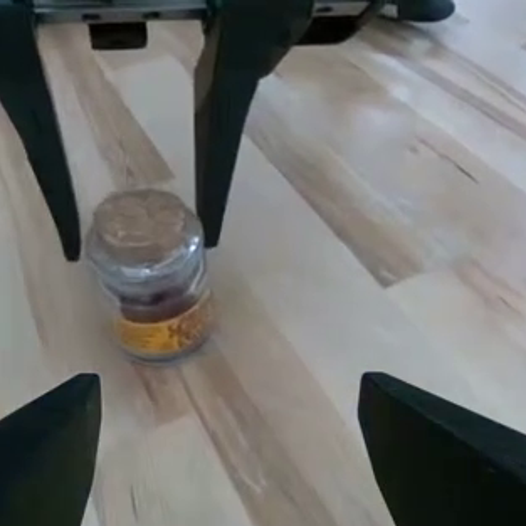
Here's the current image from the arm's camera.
1. Starting from the middle of the photo, should the arm slide left or right to touch the jar @ (x=145, y=236)? Format: JSON
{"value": "left"}
2. If the photo is cropped starting at the lower edge, would the orange label @ (x=168, y=336) be removed before the jar @ (x=145, y=236)? Format: JSON
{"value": "yes"}
3. To shove the orange label @ (x=168, y=336) toward the middle of the image, which side of it do you press on, right or left? Format: JSON
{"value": "left"}
4. To centre the jar @ (x=145, y=236) in a zoomed-in view, which direction should the view window pan, right or left? Format: JSON
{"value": "left"}
